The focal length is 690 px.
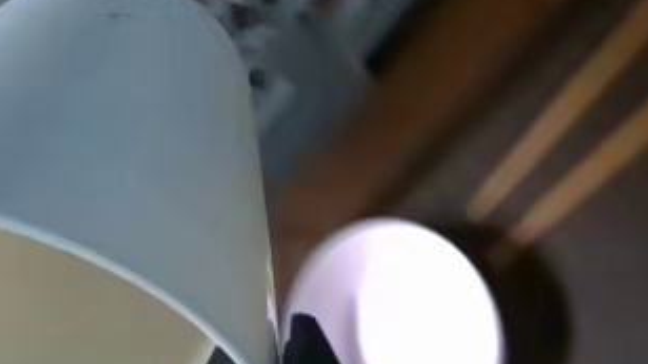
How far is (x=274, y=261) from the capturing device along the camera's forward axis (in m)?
0.467

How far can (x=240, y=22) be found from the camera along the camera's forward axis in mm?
519

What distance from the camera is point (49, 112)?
0.291 ft

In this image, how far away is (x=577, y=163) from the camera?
1.247 feet

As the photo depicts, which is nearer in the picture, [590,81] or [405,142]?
[590,81]

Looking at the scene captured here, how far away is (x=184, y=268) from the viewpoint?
8.1 cm

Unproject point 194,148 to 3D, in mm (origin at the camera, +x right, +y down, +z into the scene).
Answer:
(-20, -5, 101)

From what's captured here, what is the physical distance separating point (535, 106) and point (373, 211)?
0.115 metres

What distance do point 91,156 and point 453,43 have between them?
1.248 feet

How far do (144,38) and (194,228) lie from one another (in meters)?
0.044

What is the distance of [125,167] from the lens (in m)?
0.087

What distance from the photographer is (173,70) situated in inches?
4.49

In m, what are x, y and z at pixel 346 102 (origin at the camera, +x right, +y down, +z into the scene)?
(0.014, -0.054, 0.458)

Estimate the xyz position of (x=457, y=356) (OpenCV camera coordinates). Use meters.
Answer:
(0.065, 0.087, 0.357)

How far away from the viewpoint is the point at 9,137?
81 millimetres

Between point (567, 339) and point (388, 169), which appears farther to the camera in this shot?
point (388, 169)

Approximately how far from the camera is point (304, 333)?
0.288 feet

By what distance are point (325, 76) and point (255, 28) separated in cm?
10.5

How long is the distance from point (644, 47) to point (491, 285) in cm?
15.2

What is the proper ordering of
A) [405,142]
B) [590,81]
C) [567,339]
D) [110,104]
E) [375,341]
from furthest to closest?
[405,142] > [375,341] > [590,81] > [567,339] > [110,104]

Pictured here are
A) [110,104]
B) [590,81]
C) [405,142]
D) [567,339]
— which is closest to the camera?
[110,104]

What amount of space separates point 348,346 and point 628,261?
0.524 feet

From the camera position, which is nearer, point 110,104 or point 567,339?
point 110,104
